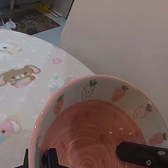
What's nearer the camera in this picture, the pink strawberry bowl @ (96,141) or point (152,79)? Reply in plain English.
In the comparison between the pink strawberry bowl @ (96,141) and point (152,79), the closer to the camera is the pink strawberry bowl @ (96,141).
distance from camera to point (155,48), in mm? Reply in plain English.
In this image, the depth of point (155,48) is roughly 412 millimeters.
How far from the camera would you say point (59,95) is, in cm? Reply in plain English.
The depth of point (59,95) is 10.2 centimeters.
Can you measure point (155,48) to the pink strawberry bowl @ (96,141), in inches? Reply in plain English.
The Euclidean distance from point (155,48) to the pink strawberry bowl @ (96,141) measures 14.1 inches.
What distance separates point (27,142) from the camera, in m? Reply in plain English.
The estimated depth of point (27,142) from the camera is 0.240 meters.
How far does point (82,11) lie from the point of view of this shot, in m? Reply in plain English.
The z-distance from the camera to point (82,11) is 0.502 meters.
